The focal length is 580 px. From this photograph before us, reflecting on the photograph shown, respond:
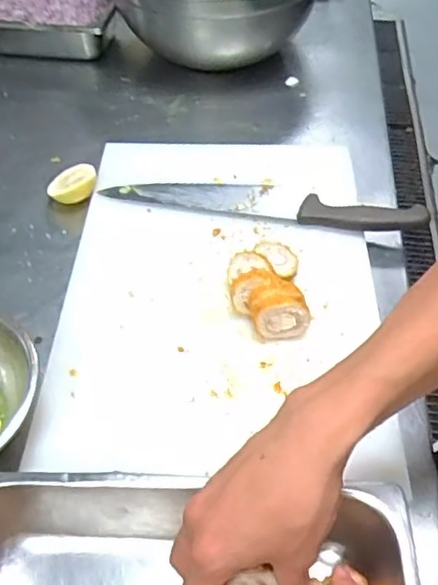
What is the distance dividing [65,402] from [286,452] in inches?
10.16

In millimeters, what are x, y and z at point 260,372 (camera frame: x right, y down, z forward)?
(38, 72, 519)

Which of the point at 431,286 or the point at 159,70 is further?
the point at 159,70

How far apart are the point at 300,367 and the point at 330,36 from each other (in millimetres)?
714

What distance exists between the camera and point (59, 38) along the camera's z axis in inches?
35.66

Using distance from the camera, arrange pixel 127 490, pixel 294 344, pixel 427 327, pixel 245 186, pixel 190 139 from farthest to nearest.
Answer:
pixel 190 139 > pixel 245 186 > pixel 294 344 > pixel 127 490 > pixel 427 327

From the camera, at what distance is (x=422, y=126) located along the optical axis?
2.50 m

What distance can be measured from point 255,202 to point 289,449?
1.287 ft

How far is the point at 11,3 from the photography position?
3.354ft

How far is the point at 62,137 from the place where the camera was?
2.586 feet

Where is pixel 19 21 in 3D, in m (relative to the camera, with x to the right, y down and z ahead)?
(-0.308, -0.417, 0.917)

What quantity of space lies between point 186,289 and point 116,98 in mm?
414

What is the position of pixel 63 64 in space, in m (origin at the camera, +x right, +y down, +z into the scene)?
(-0.244, -0.358, 0.934)

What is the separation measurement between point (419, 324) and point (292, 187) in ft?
1.27

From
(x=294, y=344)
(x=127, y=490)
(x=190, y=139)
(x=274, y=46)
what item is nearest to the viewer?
(x=127, y=490)

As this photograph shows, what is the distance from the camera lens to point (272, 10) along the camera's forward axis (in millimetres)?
774

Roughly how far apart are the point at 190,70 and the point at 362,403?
0.71 metres

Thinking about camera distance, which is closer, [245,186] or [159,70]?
[245,186]

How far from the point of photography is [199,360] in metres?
0.53

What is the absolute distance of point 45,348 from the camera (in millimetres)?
571

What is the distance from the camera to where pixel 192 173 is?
699 millimetres

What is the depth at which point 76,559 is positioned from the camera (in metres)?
0.43
